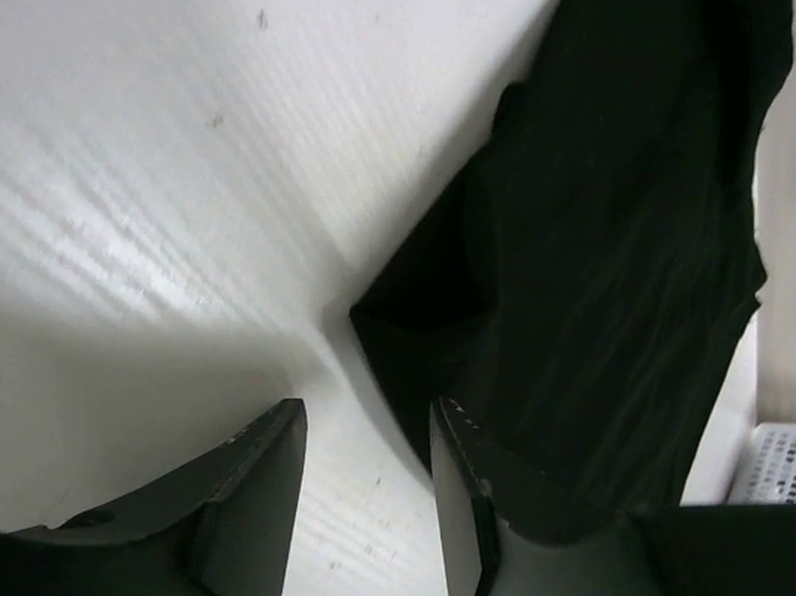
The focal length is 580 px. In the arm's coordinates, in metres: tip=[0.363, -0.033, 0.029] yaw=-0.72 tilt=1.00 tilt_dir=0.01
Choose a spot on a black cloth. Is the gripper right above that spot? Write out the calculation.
Black cloth: at (569, 295)
Spot straight below the gripper: (319, 396)
Gap right in the picture ≈ 0.137 m
Gap up in the picture ≈ 0.008 m
Picture right, in the arm's axes = (cos(yaw), sin(yaw)) = (cos(-0.72), sin(-0.72)) = (0.752, -0.659)
Picture up, in the arm's axes = (-sin(yaw), cos(yaw)) = (0.659, 0.752)
Move = gap right * picture right + gap up * picture up = 0.137 * (0.752, -0.659) + 0.008 * (0.659, 0.752) = (0.108, -0.084) m
Goal = tip + move = (0.363, -0.033) + (0.108, -0.084) = (0.471, -0.117) m
Distance to move = sqrt(0.108^2 + (-0.084)^2) = 0.137 m
Lined up (within 0.02 m)? 0.137 >= 0.02, so no
